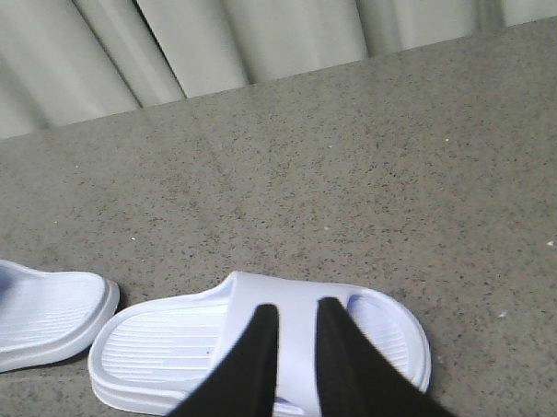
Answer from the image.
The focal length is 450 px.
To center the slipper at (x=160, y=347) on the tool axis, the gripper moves 9.7 cm left and 13.6 cm down.
